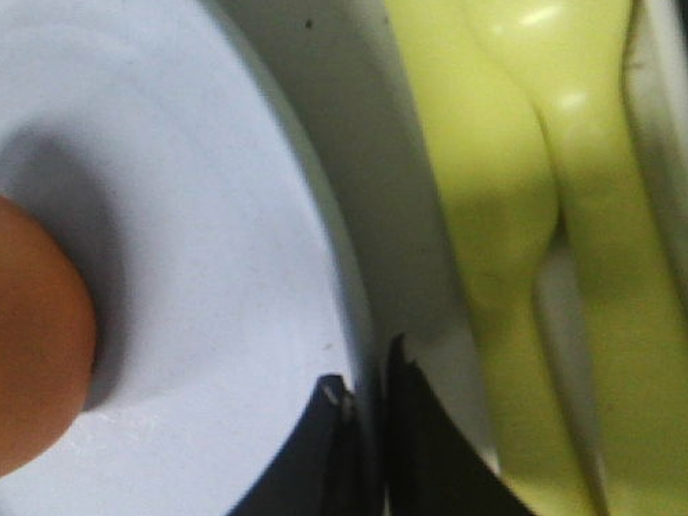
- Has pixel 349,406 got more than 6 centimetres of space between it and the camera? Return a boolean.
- true
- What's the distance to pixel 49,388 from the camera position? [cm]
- Somewhere near 15.7 centimetres.
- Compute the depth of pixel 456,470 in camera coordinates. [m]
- Roughly 0.082 metres.
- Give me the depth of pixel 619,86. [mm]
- About 97 millimetres.
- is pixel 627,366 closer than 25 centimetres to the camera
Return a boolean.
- true
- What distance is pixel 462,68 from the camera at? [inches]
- 4.4 inches, roughly.
